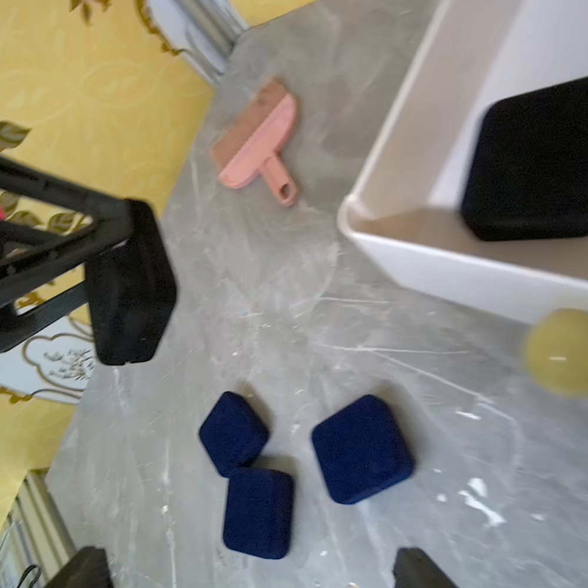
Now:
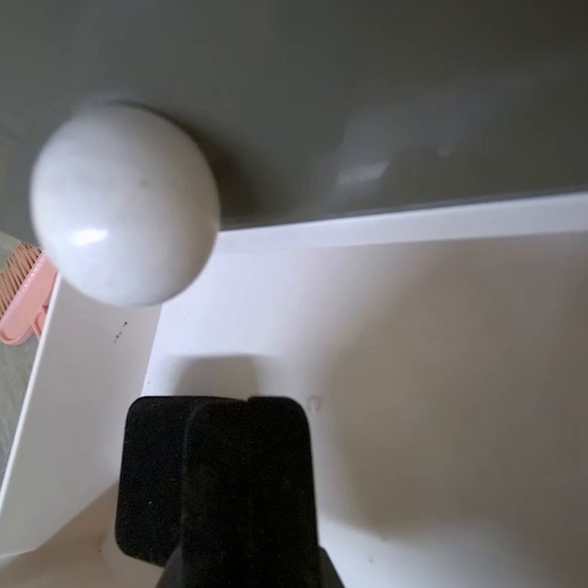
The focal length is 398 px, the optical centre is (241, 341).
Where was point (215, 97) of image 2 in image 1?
out of view
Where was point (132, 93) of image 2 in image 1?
out of view
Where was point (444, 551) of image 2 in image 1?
out of view
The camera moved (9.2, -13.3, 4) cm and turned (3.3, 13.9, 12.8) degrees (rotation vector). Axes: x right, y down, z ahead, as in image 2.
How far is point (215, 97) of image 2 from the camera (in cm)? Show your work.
Match in image 1: out of view, so can't triangulate
Depth ≈ 5.7 cm
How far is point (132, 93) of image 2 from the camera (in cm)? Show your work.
Match in image 1: out of view, so can't triangulate
Depth ≈ 5.8 cm
